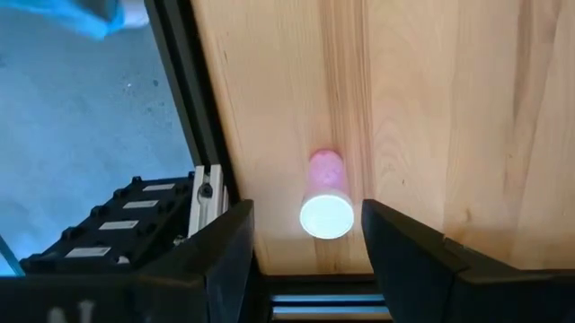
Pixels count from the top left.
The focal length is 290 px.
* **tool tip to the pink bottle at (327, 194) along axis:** 2.9 cm
